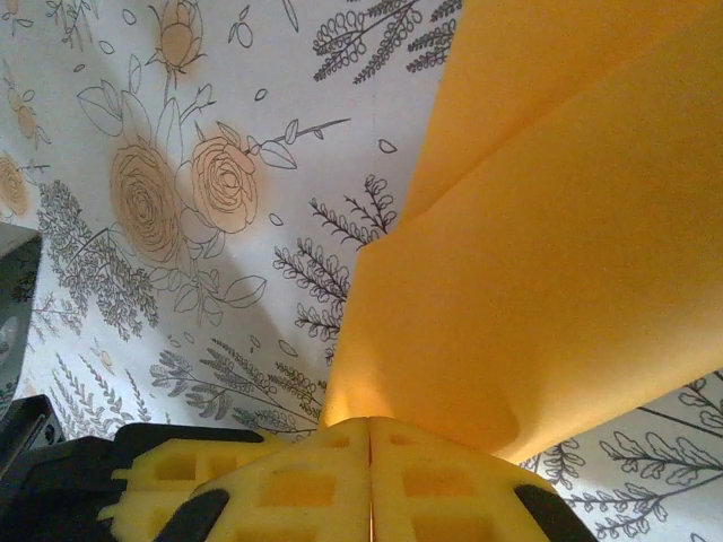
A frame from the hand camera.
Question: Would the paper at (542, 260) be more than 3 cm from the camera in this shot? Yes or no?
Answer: yes

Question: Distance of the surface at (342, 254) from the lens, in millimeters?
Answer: I'd estimate 104 mm.

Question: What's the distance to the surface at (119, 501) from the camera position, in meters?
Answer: It's 0.099 m away.

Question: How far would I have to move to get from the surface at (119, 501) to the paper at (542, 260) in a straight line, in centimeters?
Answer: Approximately 10.4 cm.

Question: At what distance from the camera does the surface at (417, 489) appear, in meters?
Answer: It's about 0.072 m away.

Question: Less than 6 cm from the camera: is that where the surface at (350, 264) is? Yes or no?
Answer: no

